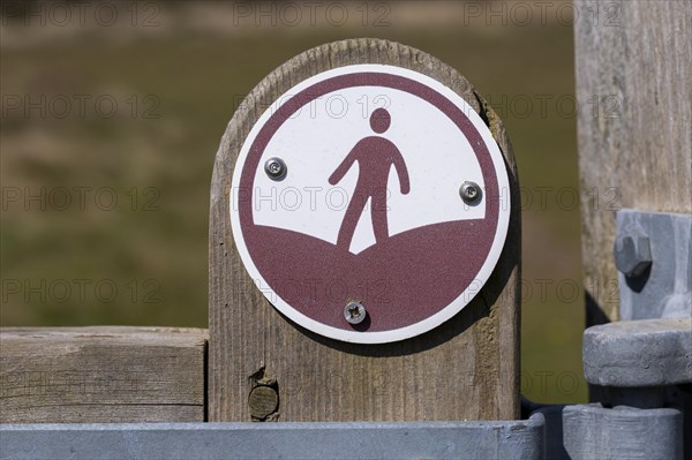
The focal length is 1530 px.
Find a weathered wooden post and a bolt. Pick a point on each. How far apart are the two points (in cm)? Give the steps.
Weathered wooden post: at (375, 264), depth ≈ 47.3 cm
Bolt: at (632, 255), depth ≈ 56.9 cm
Difference across the image ≈ 9.7 cm
Depth difference = 56.9 − 47.3 = 9.6 cm
Straight-line distance = √(difference across the image² + depth difference²) = √(9.7² + 9.6²) = 13.6 cm
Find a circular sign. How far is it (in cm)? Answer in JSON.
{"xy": [370, 203], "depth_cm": 47.2}
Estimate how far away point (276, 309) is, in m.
0.474
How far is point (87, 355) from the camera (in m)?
0.481
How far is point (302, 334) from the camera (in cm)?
47.6
